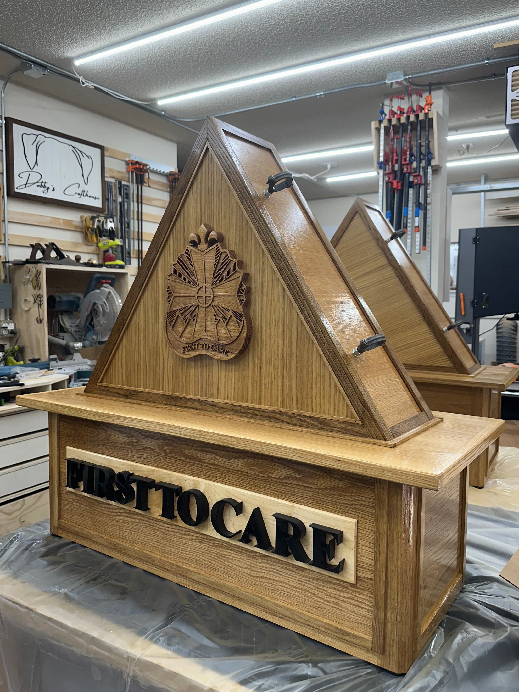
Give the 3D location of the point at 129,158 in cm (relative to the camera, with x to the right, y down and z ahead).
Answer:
(-125, -180, 492)

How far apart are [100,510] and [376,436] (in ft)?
2.57

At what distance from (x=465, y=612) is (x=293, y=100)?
4.14 meters

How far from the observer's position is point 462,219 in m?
8.25

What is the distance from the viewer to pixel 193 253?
1223mm

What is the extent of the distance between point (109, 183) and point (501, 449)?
395 centimetres

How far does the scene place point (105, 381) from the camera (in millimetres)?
1430

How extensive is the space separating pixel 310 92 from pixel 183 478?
3877mm

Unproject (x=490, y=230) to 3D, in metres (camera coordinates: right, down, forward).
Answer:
(1.84, -0.92, 4.10)

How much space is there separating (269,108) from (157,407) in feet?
13.2

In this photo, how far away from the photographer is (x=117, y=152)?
4.80 m

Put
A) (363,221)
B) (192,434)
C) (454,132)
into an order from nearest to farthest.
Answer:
(192,434), (363,221), (454,132)

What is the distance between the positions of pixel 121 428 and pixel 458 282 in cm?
383

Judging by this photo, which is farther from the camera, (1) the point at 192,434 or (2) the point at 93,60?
(2) the point at 93,60

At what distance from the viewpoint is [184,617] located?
1.10 meters

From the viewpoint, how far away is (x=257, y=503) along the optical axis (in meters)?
1.05

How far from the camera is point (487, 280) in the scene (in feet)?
13.4

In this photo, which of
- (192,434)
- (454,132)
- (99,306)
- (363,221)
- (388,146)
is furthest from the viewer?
(454,132)

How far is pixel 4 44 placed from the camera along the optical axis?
10.7ft

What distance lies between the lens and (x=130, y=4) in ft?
9.49

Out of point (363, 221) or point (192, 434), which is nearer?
point (192, 434)

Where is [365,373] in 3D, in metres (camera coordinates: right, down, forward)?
(0.22, 0.06, 1.06)

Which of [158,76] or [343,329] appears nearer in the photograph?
[343,329]
